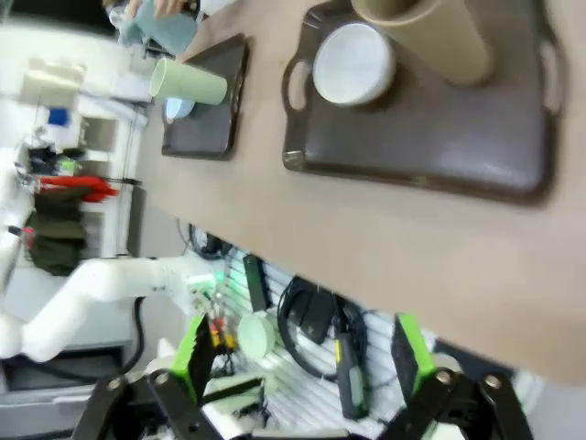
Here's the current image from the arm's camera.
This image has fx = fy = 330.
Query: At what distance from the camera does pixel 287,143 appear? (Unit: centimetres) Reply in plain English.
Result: 51.5 centimetres or so.
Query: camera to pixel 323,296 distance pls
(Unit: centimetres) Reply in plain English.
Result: Its depth is about 65.5 centimetres.
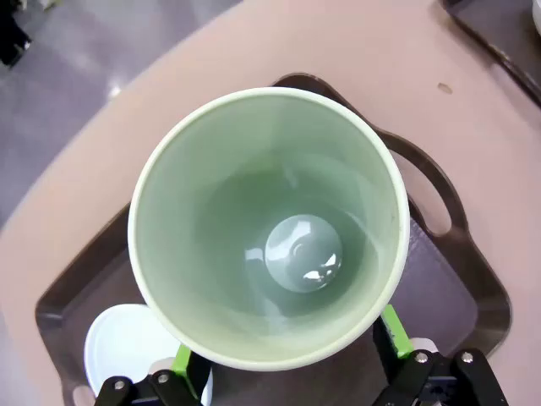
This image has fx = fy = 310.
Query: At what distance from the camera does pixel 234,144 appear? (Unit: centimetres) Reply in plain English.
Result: 11.0 centimetres or so.
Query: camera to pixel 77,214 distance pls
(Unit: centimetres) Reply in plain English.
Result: Its depth is about 25.7 centimetres.
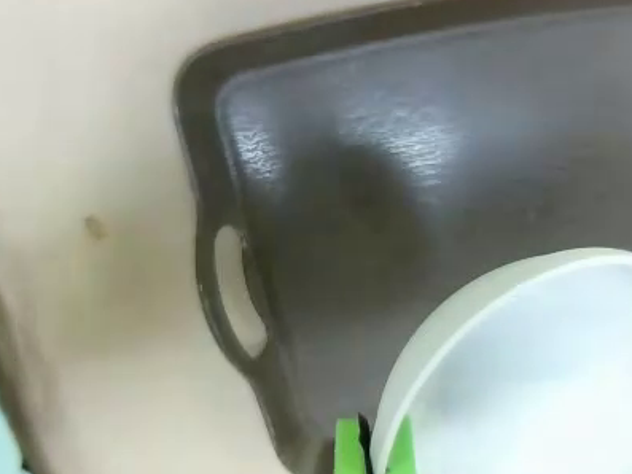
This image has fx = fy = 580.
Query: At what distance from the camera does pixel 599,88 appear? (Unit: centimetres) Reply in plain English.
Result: 34.8 centimetres or so.
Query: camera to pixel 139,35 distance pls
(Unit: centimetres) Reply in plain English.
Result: Its depth is about 30.4 centimetres.
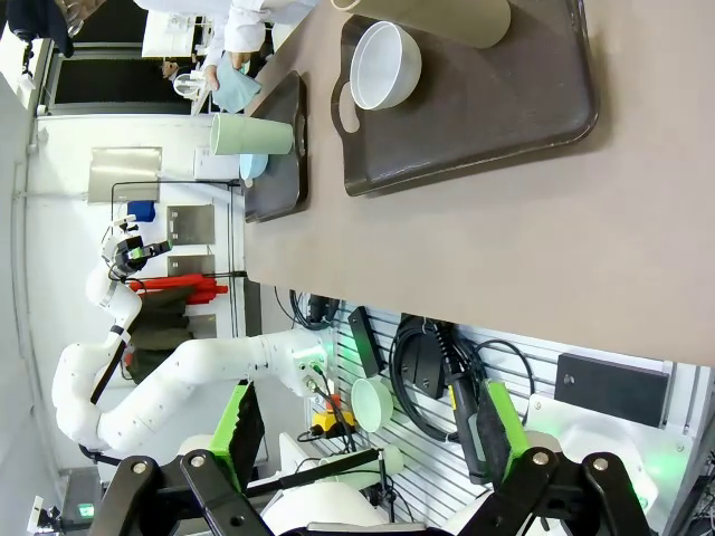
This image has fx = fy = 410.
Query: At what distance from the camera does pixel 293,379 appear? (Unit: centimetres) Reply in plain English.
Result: 101.1 centimetres or so.
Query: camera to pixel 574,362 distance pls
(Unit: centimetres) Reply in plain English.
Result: Its depth is about 44.0 centimetres.
